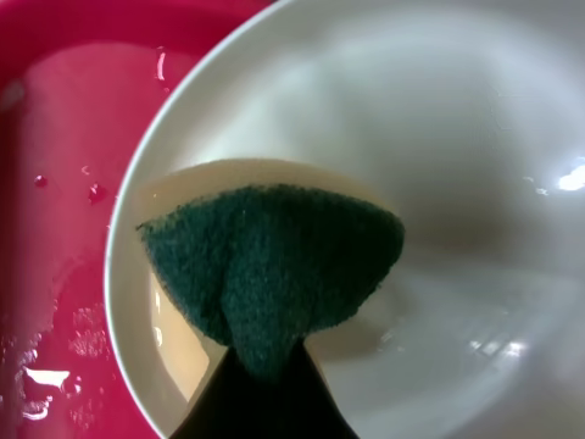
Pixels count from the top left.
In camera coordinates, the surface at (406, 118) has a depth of 5 in.
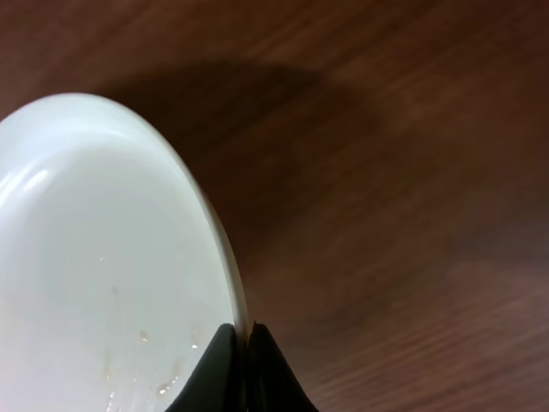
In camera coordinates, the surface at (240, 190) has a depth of 7 in.
